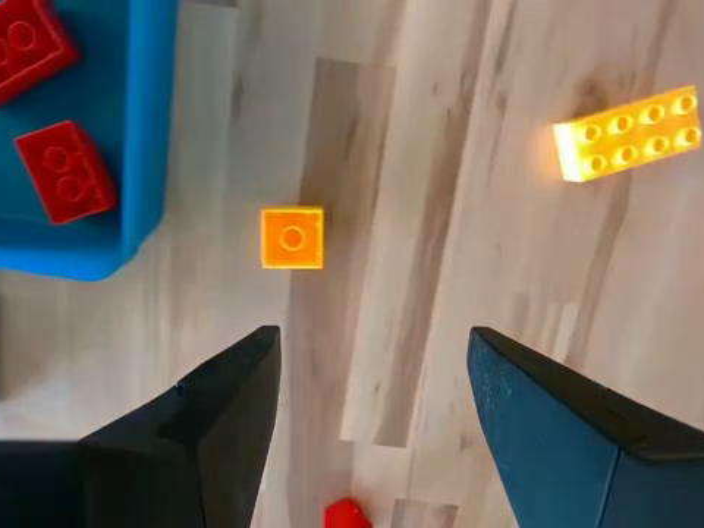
The range from the camera to the small orange block at pixel x=292, y=239 is 26.0cm.
The range from the camera to the spot at x=335, y=47 is 25.7cm.
The range from the camera to the blue bin at pixel x=13, y=220 is 27.3cm.
